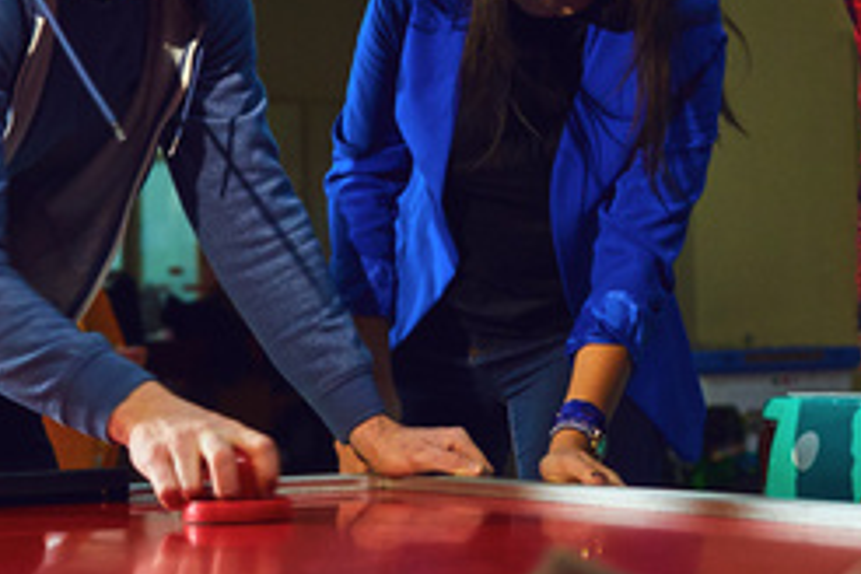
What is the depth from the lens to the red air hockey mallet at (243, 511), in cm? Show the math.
Edges: (182, 513), (293, 509)
Physical size across the view ≈ 9.6 cm
Apparent size = √((293 - 182)² + (513 - 509)²) = 111 px
Focal length ≈ 2040 px
Depth = focal length × physical size / apparent size = 2040 × 9.6 / 111 = 176.4 cm
